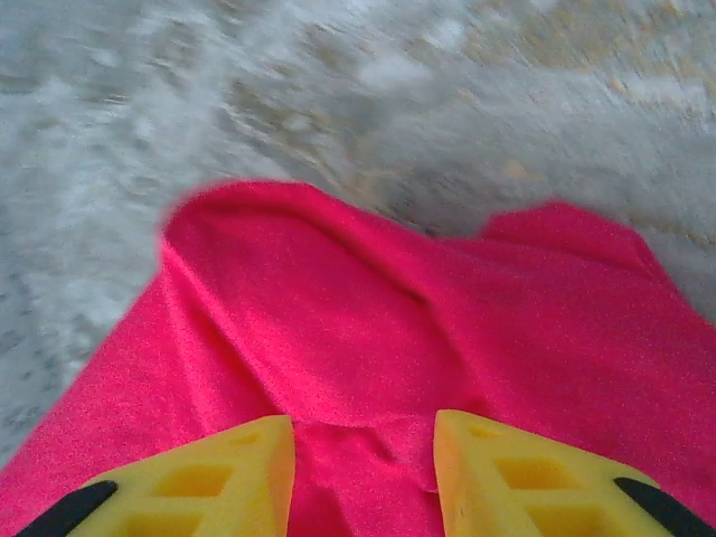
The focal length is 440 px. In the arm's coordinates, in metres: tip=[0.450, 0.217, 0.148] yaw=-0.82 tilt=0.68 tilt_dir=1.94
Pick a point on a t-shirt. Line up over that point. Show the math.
T-shirt: pixel (448, 324)
Where the gripper would land: (500, 326)
Offset right in the picture ≈ -0.018 m
Offset up in the picture ≈ -0.001 m
Picture right, in the arm's axes = (cos(yaw), sin(yaw)) = (cos(-0.82), sin(-0.82)) = (0.682, -0.731)
Picture up, in the arm's axes = (-sin(yaw), cos(yaw)) = (0.731, 0.682)
Move = offset right × picture right + offset up × picture up = -0.018 × (0.682, -0.731) + (-0.001) × (0.731, 0.682) = (-0.013, 0.012) m
New position = tip + move = (0.450, 0.217) + (-0.013, 0.012) = (0.437, 0.229) m
Distance to move = √((-0.013)² + 0.012²) = 0.018 m
Lined up before the move (within 0.02 m)? 0.018 < 0.02, so yes
